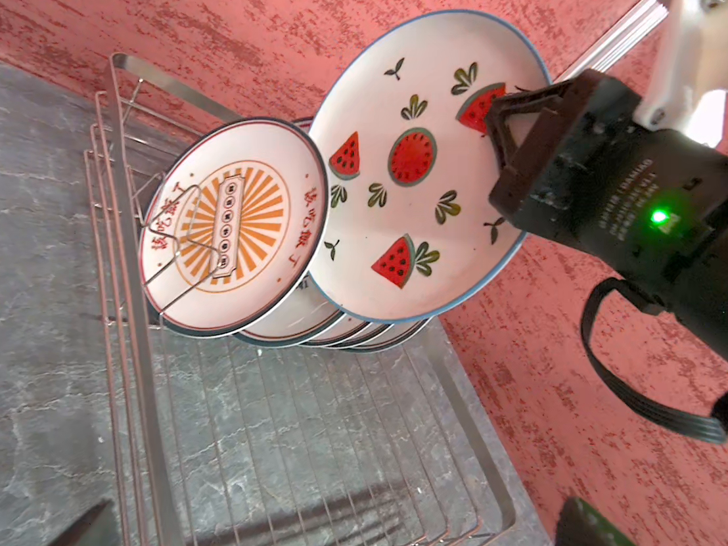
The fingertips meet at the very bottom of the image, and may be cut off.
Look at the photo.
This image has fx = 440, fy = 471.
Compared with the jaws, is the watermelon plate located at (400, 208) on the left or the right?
right
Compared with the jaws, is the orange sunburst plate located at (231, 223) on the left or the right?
left
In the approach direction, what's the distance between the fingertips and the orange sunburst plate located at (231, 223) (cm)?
28.2
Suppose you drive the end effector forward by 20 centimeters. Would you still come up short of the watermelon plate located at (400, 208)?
Yes.
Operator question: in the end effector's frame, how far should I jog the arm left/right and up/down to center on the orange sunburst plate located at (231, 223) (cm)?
8.2 to the left, 4.2 down
